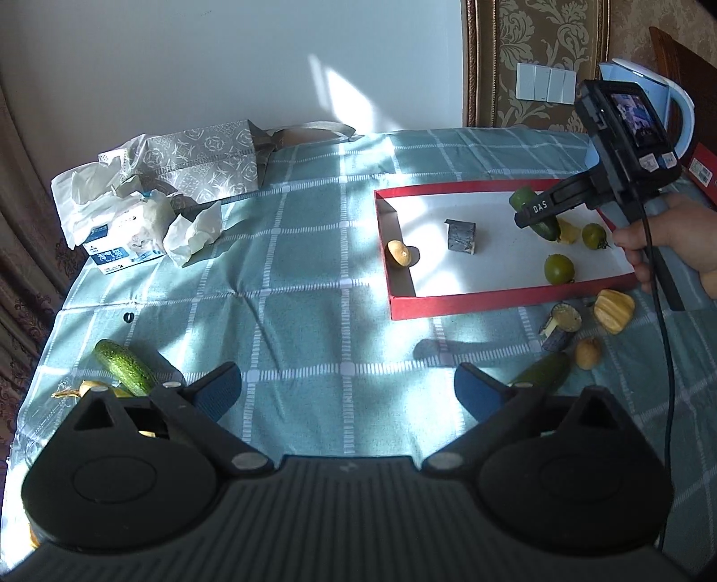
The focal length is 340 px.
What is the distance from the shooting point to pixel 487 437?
6.6 centimetres

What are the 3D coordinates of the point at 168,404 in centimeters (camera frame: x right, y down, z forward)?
(-5.1, 3.4, 8.1)

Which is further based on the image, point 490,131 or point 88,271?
point 490,131

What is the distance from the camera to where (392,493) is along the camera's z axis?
5.2cm

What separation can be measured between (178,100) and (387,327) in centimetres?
74.2

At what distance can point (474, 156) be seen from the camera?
0.521 m

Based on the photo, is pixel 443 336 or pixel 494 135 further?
pixel 494 135

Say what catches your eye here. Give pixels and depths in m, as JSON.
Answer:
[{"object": "small yellow fruit", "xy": [588, 353], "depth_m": 0.239}, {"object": "whole cucumber", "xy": [123, 367], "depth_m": 0.277}, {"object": "tissue box", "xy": [121, 251], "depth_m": 0.407}, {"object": "dark cut chunk", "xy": [563, 325], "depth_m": 0.251}]

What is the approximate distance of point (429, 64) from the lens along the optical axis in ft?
2.033

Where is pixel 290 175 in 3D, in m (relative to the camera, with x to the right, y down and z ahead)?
(-0.095, -0.182, 0.533)

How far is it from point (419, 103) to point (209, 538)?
2.732ft

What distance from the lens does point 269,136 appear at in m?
0.592

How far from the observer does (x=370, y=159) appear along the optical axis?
0.541 m

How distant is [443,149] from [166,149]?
470 mm

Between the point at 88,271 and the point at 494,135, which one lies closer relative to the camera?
the point at 88,271

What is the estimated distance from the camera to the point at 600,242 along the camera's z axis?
0.321 m

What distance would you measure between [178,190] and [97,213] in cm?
14.7

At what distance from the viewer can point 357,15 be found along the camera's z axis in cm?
53.9
